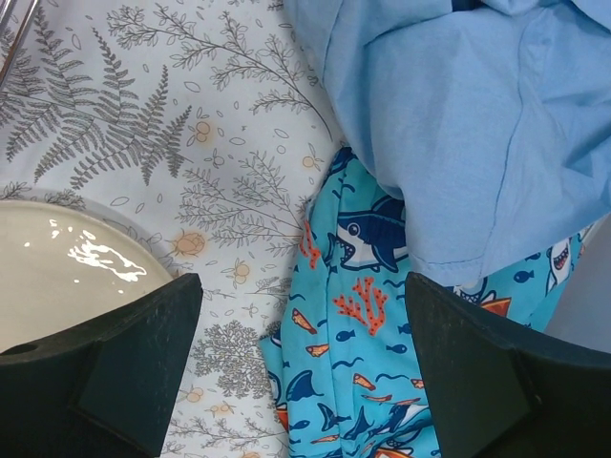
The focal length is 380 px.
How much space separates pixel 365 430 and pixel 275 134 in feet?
0.826

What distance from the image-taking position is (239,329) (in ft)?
1.008

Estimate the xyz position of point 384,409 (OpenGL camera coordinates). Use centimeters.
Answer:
(6.8, -15.3, -32.4)

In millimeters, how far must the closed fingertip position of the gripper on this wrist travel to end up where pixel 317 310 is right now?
131

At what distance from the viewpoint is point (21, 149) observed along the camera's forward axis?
0.760 feet

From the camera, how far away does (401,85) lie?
0.697ft

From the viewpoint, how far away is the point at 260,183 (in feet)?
0.907

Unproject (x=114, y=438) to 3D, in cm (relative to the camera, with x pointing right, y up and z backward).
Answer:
(-4.3, -4.6, -8.3)

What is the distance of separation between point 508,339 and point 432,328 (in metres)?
0.036

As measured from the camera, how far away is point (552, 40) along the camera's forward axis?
27.0cm

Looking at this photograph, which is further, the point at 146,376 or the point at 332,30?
the point at 332,30

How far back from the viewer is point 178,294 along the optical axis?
0.401ft

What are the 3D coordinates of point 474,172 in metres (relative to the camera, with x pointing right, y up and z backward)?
(0.096, 0.035, -0.212)

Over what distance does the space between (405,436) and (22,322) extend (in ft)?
1.104

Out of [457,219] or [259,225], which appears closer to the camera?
[457,219]

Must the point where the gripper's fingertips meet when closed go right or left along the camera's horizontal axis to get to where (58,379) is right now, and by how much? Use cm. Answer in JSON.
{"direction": "left", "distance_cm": 4.2}

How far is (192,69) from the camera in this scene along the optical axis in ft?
0.798

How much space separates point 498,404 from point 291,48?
245mm

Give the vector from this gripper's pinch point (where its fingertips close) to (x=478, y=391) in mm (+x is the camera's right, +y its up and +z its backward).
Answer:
(41, -18, 63)

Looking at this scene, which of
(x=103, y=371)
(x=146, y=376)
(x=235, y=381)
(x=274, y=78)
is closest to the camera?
(x=103, y=371)

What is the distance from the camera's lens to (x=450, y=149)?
0.205 meters

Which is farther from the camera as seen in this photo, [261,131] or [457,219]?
[261,131]

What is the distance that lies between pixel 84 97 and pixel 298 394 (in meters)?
0.255

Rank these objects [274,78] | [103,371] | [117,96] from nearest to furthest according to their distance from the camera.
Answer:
[103,371], [117,96], [274,78]

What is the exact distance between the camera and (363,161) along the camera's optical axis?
245 millimetres

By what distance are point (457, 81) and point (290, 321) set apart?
0.195 metres

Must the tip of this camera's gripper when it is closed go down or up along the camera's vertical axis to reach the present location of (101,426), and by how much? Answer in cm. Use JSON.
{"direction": "down", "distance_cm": 2.1}
